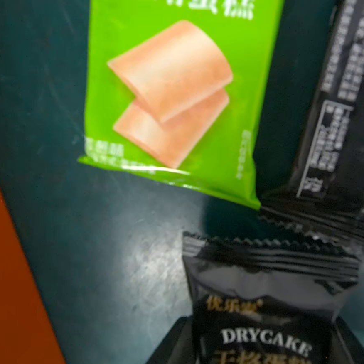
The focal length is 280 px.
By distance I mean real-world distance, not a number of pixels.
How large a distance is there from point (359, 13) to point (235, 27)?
0.028 metres

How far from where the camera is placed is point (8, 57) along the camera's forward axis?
0.099 meters

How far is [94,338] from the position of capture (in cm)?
11.8

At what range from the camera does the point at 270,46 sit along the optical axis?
6.4 cm

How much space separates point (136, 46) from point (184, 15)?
13 mm

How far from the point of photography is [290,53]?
0.074 m

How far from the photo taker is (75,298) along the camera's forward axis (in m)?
0.116

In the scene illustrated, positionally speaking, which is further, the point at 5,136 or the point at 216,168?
the point at 5,136

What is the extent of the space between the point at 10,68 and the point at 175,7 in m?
0.059

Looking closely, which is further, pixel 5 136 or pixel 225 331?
pixel 5 136

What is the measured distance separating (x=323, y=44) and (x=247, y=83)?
27mm

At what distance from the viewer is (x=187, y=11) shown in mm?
66

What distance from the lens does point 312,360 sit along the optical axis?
0.072 metres

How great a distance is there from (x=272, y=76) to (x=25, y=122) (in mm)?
79

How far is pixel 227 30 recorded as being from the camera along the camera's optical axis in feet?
0.213

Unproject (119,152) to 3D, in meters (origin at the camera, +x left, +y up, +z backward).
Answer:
(0.015, 0.007, -0.078)

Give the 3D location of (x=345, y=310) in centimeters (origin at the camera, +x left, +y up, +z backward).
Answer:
(-5.8, -4.3, -8.9)

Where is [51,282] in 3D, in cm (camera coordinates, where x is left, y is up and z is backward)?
(4.5, -3.4, -11.6)

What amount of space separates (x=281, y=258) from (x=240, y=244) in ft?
0.039

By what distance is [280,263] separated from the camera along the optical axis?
0.071 meters

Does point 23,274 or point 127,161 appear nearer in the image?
point 127,161
